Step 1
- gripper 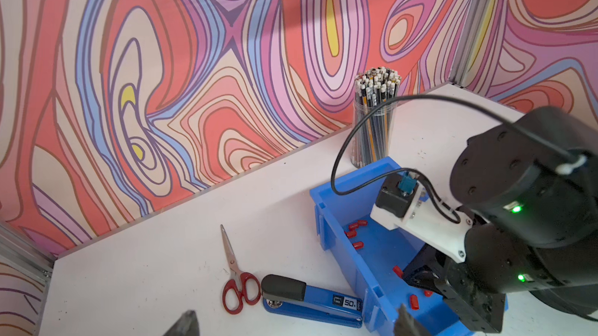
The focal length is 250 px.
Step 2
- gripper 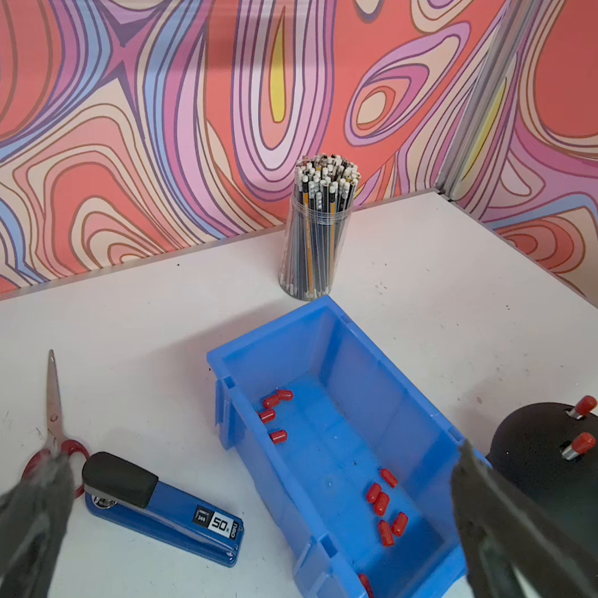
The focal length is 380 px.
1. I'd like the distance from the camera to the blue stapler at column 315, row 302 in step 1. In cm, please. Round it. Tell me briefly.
I'd estimate 34 cm.
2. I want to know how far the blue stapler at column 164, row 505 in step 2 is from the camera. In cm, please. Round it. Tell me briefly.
About 32 cm.
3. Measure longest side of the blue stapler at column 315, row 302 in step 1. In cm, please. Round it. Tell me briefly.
I make the blue stapler at column 315, row 302 in step 1 about 14 cm.
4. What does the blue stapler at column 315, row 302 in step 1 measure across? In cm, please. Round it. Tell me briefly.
The blue stapler at column 315, row 302 in step 1: about 5 cm.
